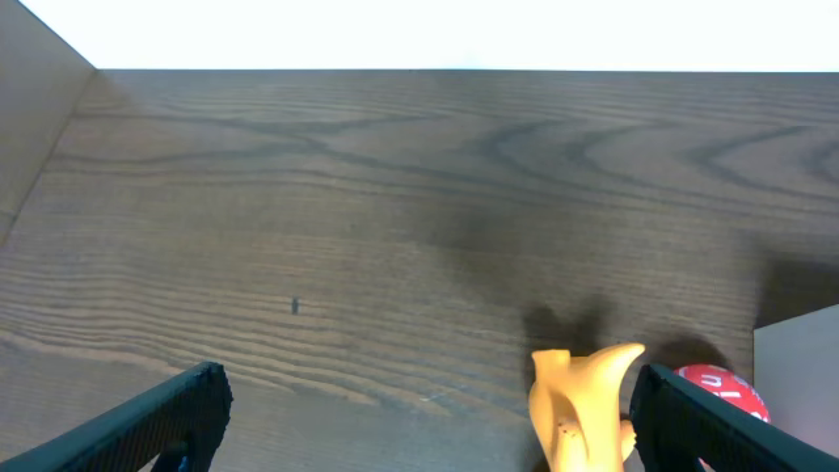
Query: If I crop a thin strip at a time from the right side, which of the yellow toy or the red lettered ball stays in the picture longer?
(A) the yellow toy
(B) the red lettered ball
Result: A
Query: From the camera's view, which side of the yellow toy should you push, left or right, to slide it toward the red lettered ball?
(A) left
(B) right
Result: A
